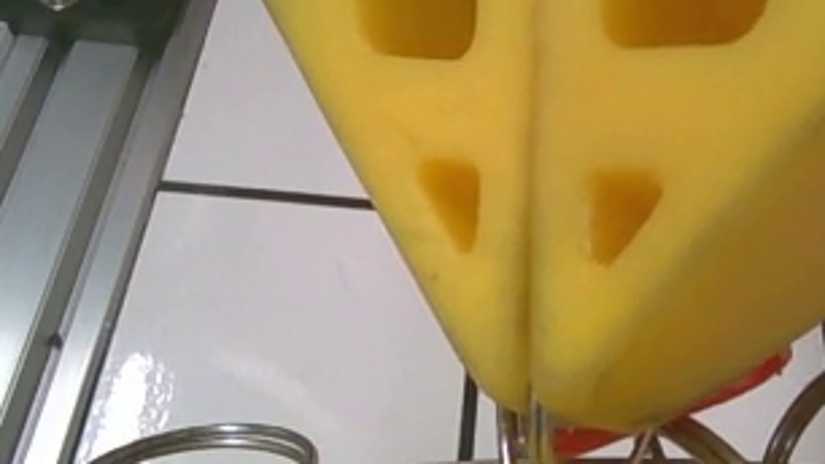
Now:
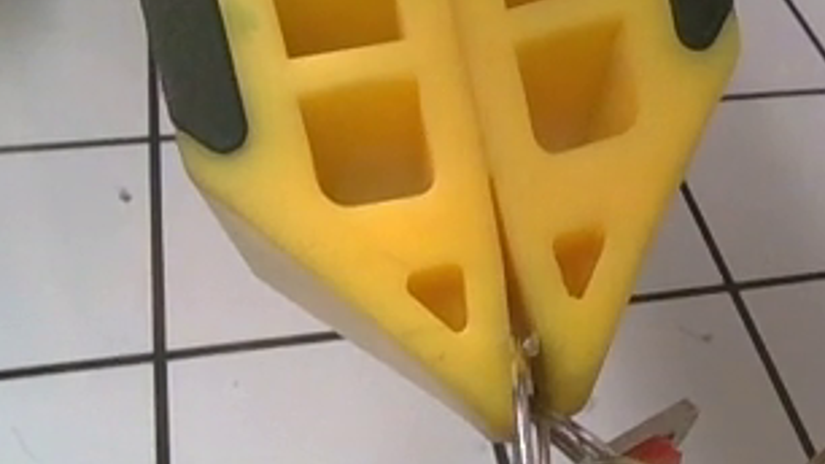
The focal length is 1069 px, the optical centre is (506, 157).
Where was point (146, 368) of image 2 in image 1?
hidden
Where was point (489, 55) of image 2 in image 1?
moved
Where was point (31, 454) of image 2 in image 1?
[347, 288]
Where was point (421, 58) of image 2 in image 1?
moved
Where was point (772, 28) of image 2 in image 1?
out of view
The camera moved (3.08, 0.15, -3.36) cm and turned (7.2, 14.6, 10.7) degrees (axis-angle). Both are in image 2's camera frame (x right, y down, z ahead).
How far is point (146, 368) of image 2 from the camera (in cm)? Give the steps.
Match in image 1: hidden, so can't triangulate
Depth ~ 33.4 cm
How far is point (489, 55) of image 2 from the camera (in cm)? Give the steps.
Match in image 1: it moved, so can't triangulate
Depth ~ 9.5 cm
